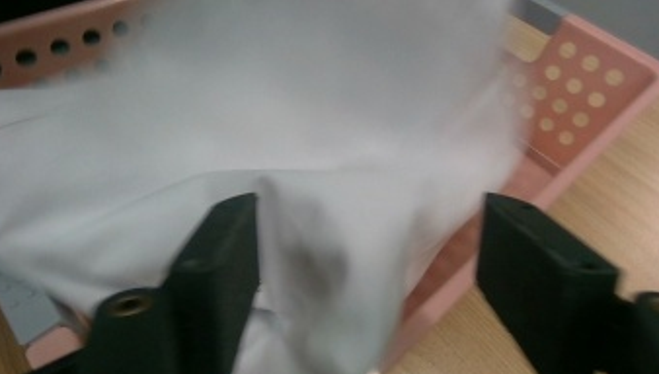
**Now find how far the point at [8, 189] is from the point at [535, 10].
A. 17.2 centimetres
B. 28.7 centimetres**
B. 28.7 centimetres

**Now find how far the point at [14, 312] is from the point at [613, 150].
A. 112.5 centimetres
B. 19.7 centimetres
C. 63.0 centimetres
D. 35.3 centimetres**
D. 35.3 centimetres

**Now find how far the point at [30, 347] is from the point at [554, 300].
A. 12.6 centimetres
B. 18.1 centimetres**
A. 12.6 centimetres

